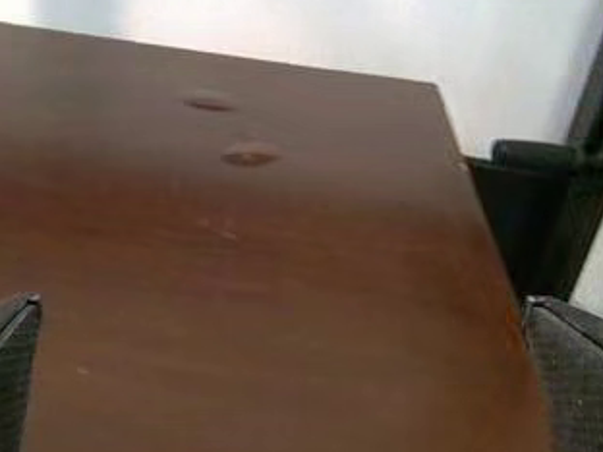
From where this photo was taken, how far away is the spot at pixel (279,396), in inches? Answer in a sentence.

In camera coordinates, the spot at pixel (279,396) has a depth of 11.3 inches.

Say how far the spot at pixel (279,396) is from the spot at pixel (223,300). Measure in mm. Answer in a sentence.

A string stretched from the spot at pixel (279,396) to the spot at pixel (223,300) would measure 62 millimetres.

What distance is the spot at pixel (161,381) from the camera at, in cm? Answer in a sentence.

The spot at pixel (161,381) is at a depth of 28.2 centimetres.

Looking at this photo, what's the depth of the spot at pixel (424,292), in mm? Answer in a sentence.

The spot at pixel (424,292) has a depth from the camera of 368 millimetres.

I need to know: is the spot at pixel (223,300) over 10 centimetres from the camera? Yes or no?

yes

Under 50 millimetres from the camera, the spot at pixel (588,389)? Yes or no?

no

